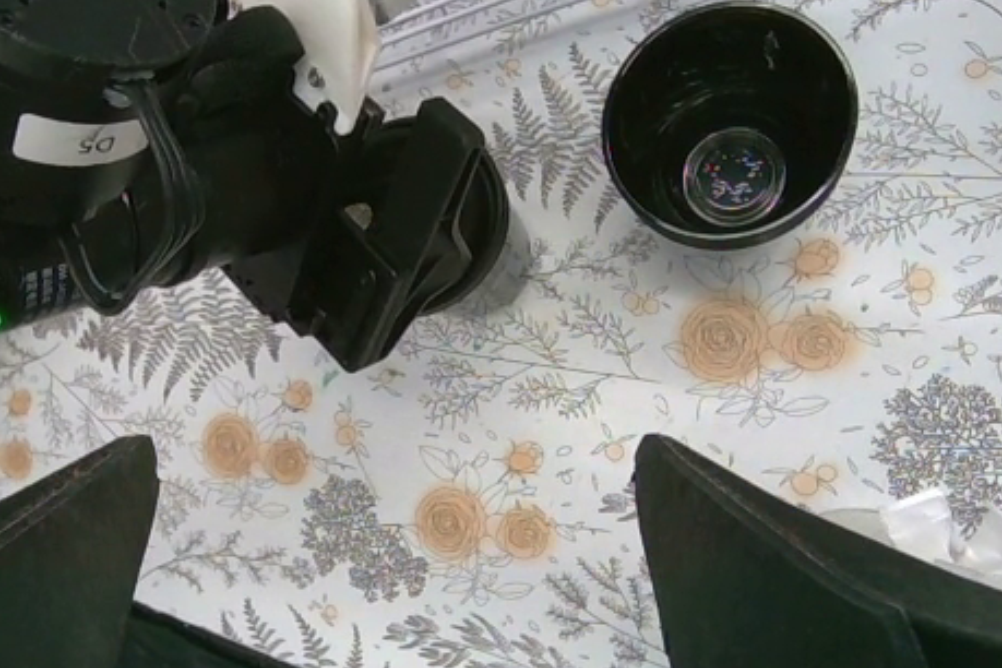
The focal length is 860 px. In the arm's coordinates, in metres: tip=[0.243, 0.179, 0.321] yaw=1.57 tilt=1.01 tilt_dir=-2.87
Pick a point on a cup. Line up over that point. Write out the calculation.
Cup: at (732, 108)
Spot straight below the gripper: (642, 431)
Offset right in the picture ≈ 0.050 m
Offset up in the picture ≈ 0.139 m
Picture right, in the arm's axes = (cos(yaw), sin(yaw)) = (cos(1.57), sin(1.57)) = (0.001, 1.000)
Picture up, in the arm's axes = (-sin(yaw), cos(yaw)) = (-1.000, 0.001)
Move = offset right · picture right + offset up · picture up = 0.050 · (0.001, 1.000) + 0.139 · (-1.000, 0.001) = (-0.139, 0.050) m
New position = tip + move = (0.243, 0.179) + (-0.139, 0.050) = (0.104, 0.229) m
Distance to move = √((-0.139)² + 0.050²) = 0.148 m
Lined up before moving (within 0.02 m)? 0.148 ≥ 0.02, so no
